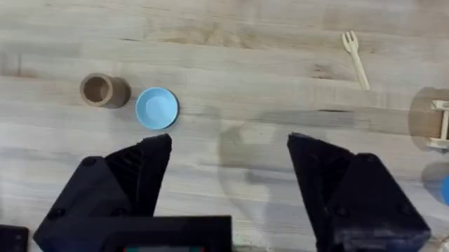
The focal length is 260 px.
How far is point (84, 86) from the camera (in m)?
0.43
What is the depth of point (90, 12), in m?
0.49
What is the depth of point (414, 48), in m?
0.47
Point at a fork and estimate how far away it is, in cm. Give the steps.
Pixel: (356, 57)
Opposite edges: (346, 31), (368, 90)
Span in the image = sqrt((368 - 346)^2 + (90 - 31)^2) = 63 px
Actual span: about 11.6 cm
Distance = focal length * actual span / span in the image = 260 * 11.6 / 63 = 47.9 cm
